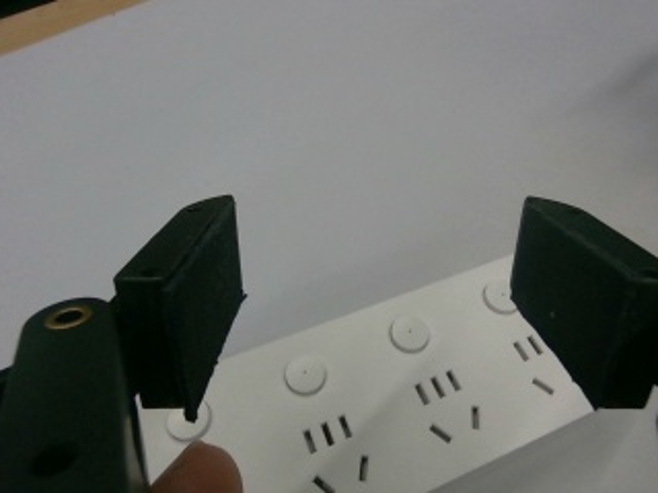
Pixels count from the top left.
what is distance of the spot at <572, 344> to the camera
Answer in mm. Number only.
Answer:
87
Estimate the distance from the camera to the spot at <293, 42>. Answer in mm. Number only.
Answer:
353
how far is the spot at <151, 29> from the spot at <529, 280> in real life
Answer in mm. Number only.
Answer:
376
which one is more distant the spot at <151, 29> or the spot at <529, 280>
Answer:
spot at <151, 29>
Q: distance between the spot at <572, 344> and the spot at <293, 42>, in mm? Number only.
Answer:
330
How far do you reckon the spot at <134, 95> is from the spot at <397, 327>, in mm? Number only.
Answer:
257
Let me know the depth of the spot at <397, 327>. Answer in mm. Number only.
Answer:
171
